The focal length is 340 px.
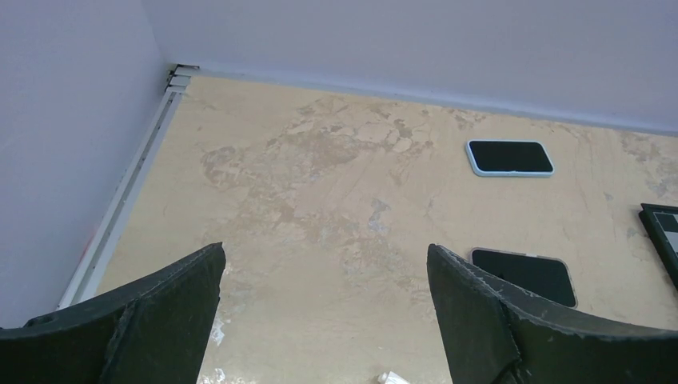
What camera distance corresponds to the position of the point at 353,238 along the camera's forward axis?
1.612 feet

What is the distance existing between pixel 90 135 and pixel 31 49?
125 mm

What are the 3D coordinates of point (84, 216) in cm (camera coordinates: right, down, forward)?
(-35.1, 2.9, 45.9)

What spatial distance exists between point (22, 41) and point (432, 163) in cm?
54.8

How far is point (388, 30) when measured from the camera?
587mm

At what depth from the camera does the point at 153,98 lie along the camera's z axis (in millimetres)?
613

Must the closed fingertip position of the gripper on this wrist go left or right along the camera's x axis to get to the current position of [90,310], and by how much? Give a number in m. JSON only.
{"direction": "left", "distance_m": 0.051}

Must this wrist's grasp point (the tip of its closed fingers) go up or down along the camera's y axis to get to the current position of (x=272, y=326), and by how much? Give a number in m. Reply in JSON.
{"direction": "down", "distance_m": 0.134}

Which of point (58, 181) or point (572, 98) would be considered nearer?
point (58, 181)

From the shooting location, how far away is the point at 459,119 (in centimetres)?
65.9

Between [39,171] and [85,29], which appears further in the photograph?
[85,29]

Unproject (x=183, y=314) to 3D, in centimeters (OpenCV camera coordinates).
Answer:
(-5.1, 3.8, 10.8)

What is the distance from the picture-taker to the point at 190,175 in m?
0.514

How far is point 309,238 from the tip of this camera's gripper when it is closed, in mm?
339

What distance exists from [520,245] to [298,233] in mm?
336

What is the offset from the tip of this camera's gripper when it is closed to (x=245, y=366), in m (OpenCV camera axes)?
(-0.104, 0.169, 0.237)

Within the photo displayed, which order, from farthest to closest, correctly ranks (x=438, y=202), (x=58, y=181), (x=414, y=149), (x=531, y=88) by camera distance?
1. (x=531, y=88)
2. (x=414, y=149)
3. (x=438, y=202)
4. (x=58, y=181)

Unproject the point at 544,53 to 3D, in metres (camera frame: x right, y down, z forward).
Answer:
(0.359, -0.253, 0.608)

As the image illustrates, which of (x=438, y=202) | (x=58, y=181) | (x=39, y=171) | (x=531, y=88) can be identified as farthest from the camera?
(x=531, y=88)

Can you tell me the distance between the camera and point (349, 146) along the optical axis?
0.585 metres

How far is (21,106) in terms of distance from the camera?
1.166 ft

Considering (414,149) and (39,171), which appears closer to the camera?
(39,171)

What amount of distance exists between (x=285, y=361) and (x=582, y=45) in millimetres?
693

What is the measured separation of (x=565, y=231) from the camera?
0.545 m

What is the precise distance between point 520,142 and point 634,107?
0.972 ft

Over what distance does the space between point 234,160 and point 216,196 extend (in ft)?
0.230

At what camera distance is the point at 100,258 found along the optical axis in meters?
0.433
